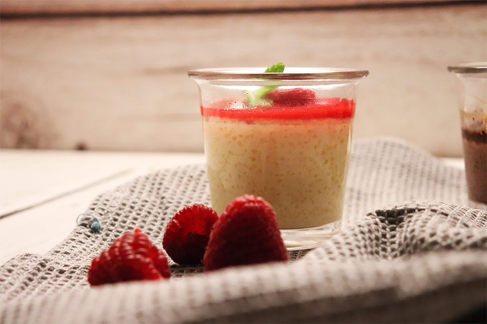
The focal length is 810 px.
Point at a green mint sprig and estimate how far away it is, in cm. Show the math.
Position in the image: (264, 89)
Opposite edges: (251, 105), (281, 63)
Size in the image = √((281 − 251)² + (105 − 63)²) = 52 px
Actual size ≈ 1.9 cm
Distance from the camera = focal length × actual size / size in the image = 810 × 1.9 / 52 = 29.6 cm
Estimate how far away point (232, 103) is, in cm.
31.0
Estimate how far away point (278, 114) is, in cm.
30.3
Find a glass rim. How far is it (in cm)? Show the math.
Position in the image: (278, 75)
Opposite edges: (187, 74), (367, 74)
Size in the image = 367 − 187 = 180 px
Actual size ≈ 6.7 cm
Distance from the camera = focal length × actual size / size in the image = 810 × 6.7 / 180 = 30.1 cm
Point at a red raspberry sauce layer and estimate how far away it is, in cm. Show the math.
Position in the image: (284, 109)
Opposite edges: (201, 112), (354, 107)
Size in the image = √((354 − 201)² + (112 − 107)²) = 153 px
Actual size ≈ 5.8 cm
Distance from the camera = focal length × actual size / size in the image = 810 × 5.8 / 153 = 30.7 cm
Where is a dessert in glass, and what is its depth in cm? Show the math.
Position in the image: (280, 143)
Opposite edges: (241, 68), (328, 236)
Size in the image = √((328 − 241)² + (236 − 68)²) = 189 px
Actual size ≈ 7.3 cm
Distance from the camera = focal length × actual size / size in the image = 810 × 7.3 / 189 = 31.3 cm
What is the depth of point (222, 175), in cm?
32.1
